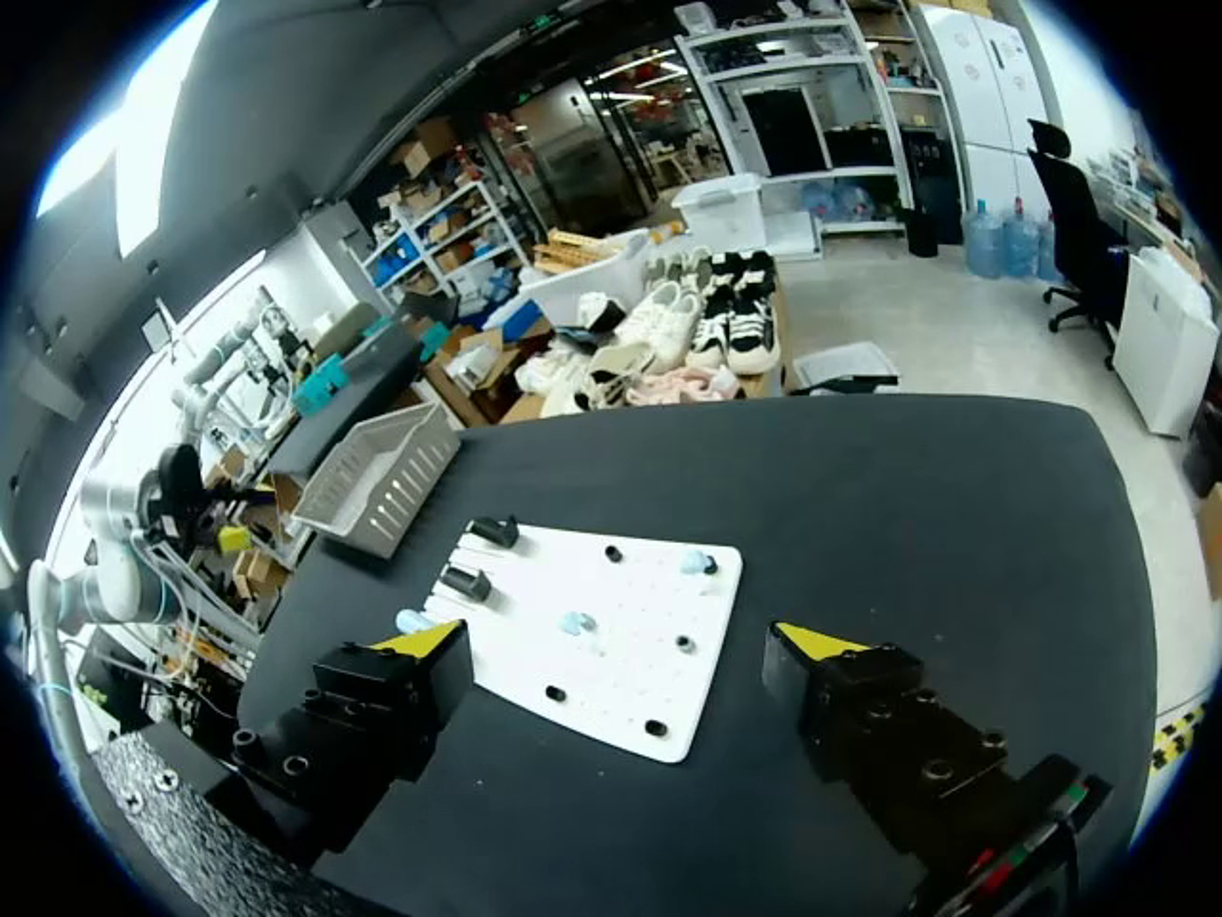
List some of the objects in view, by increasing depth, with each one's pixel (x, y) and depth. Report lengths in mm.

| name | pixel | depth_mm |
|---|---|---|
| white pegboard | [608, 639] | 277 |
| gray plastic basket | [367, 491] | 653 |
| white sneaker | [753, 348] | 775 |
| white sneaker | [611, 369] | 828 |
| white sneaker | [671, 337] | 911 |
| white sneaker | [646, 316] | 956 |
| white plastic bin | [619, 276] | 1077 |
| white plastic bin | [722, 214] | 1085 |

